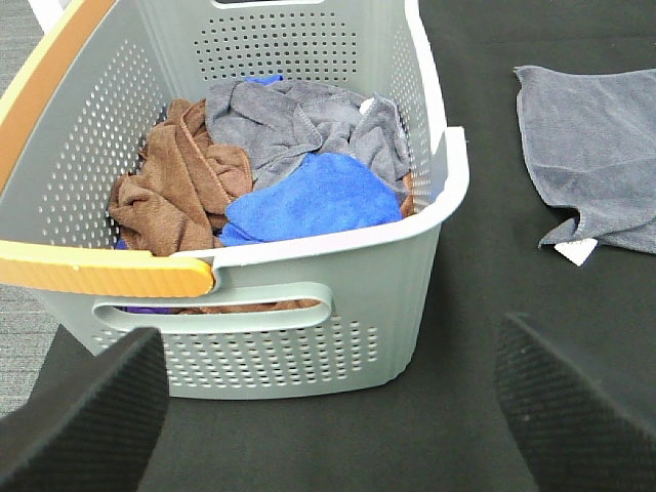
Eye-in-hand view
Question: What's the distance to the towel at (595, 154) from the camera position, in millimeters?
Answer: 515 millimeters

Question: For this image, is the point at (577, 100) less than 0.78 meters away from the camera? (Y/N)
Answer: Y

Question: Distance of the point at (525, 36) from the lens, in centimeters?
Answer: 67.4 centimeters

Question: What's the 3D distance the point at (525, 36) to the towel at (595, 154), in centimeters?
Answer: 23.9 centimeters

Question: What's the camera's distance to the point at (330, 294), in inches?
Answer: 9.9 inches

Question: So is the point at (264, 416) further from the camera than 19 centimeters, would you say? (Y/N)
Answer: Y

